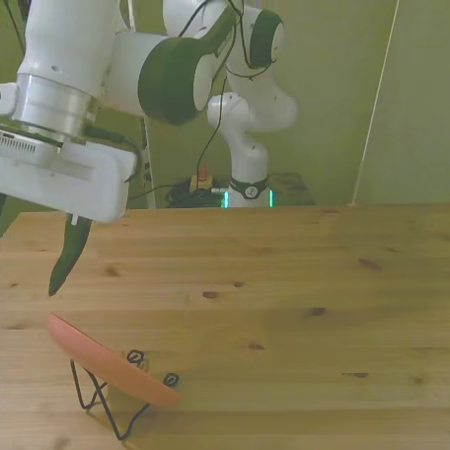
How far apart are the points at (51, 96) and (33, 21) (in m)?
0.07
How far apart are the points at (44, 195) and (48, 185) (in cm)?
1.3
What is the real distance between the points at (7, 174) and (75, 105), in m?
0.11
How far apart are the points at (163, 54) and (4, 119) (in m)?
0.18
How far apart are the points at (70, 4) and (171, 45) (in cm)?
10.7
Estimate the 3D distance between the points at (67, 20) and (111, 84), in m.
0.09
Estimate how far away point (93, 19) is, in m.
0.37
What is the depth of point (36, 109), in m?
0.37
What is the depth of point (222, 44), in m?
0.50
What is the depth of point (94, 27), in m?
0.37
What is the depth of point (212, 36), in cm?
47.1
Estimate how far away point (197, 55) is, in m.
0.42
